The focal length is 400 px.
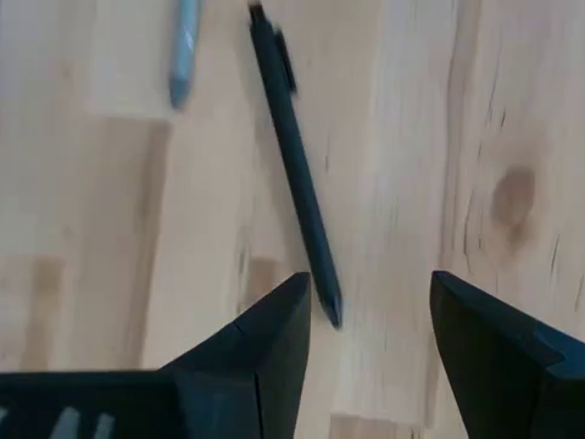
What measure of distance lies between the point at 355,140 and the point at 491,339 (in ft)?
0.380

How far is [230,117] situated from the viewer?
0.589 feet

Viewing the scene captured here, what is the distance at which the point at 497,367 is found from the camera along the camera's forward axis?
0.219 ft

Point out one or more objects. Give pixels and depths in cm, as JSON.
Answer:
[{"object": "black pen", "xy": [294, 159], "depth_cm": 17.1}]

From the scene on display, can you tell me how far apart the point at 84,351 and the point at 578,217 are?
0.737ft

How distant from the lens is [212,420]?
43mm

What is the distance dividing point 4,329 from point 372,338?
16.9cm

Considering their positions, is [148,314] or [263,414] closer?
[263,414]

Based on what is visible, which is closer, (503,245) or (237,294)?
(503,245)

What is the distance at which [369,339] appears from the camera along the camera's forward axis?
0.166 m

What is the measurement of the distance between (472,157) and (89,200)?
0.172 meters

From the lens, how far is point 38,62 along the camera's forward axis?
0.649 ft

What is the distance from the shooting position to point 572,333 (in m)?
0.151

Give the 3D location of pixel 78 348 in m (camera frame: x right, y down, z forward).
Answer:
(-0.096, 0.059, 0.190)

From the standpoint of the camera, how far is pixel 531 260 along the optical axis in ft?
0.508

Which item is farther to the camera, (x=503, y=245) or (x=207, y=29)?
(x=207, y=29)

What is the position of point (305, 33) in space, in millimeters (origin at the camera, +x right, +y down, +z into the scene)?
(6, -82, 175)

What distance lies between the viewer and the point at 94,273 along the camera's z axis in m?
0.190
